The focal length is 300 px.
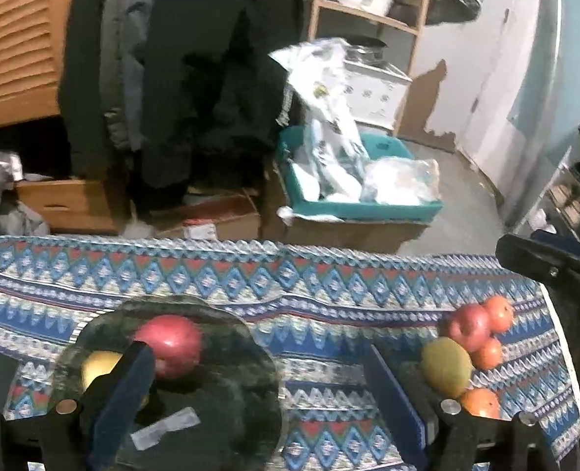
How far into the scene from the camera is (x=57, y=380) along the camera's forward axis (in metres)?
0.21

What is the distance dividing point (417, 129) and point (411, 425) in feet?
6.47

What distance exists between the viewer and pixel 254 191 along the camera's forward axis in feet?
2.81

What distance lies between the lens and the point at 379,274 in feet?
1.38

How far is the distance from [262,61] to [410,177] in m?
0.40

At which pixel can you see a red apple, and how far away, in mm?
(172, 345), 260 mm

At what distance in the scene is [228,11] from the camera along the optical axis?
0.41 meters

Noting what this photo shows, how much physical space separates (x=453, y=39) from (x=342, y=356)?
180.0 centimetres

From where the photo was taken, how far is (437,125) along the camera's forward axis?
1.70 metres

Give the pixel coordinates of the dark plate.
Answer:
(220, 467)

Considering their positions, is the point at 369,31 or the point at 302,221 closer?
the point at 302,221

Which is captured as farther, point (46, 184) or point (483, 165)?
point (483, 165)

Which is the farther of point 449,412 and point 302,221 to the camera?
point 302,221

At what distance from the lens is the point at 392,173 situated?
635 millimetres

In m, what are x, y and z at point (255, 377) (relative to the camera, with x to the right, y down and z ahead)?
(-0.032, 0.139, 0.272)

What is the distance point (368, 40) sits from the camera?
0.79 metres

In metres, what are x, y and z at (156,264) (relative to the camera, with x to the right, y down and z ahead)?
(-0.176, 0.036, 0.370)

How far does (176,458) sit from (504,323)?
1.620 feet

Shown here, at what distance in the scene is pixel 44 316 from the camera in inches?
11.40

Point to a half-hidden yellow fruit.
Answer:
[97, 367]
